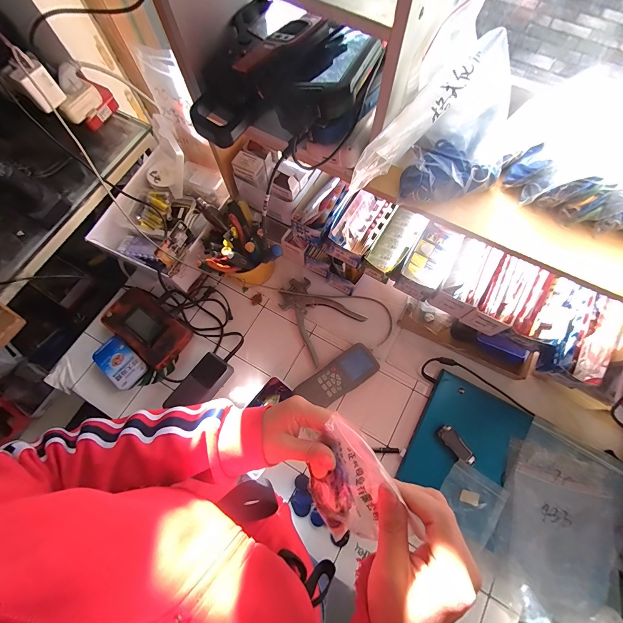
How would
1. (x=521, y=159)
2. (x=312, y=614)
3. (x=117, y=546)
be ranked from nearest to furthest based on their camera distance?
1. (x=117, y=546)
2. (x=312, y=614)
3. (x=521, y=159)

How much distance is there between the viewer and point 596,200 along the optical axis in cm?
34.2

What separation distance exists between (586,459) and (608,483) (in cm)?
4.1

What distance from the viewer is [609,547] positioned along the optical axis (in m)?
0.47

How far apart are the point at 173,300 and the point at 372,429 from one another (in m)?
0.49

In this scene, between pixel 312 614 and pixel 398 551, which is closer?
pixel 398 551

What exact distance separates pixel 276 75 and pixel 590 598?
0.81 metres

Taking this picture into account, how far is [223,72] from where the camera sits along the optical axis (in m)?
0.38

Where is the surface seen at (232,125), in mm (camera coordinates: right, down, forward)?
(-97, -227, 377)

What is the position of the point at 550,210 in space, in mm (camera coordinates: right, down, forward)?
(287, -121, 369)

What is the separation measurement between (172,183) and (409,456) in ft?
2.28

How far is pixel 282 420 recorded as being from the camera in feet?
0.95

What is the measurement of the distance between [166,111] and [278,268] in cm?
34.5

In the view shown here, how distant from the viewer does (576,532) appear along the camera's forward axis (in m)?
0.48

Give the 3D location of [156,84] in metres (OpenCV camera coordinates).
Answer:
(-0.258, -0.377, 0.511)

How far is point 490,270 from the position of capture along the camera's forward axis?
499 mm

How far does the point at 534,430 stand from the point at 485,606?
0.28 m

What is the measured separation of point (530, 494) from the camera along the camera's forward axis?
49.7cm

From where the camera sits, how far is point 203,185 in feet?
1.95

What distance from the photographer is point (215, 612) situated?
0.19 metres

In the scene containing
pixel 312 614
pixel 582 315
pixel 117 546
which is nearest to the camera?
pixel 117 546

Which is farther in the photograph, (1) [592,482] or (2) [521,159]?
(1) [592,482]
